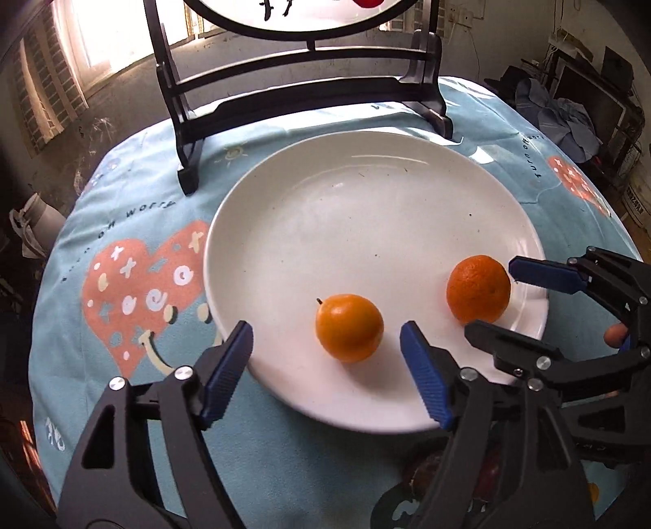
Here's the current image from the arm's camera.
Pixel <185, 117> sits 236 mm from the camera.
Pixel <269, 271> lies at a distance from pixel <343, 203> of about 87 mm.
Pixel <213, 361> lies at roughly 78 mm from the camera.
Taking depth into account, pixel <273, 102> and pixel <185, 117> are 112 mm apart.
In this photo, of pixel <273, 102> and pixel <278, 244>, the one closer to the camera is pixel <278, 244>.
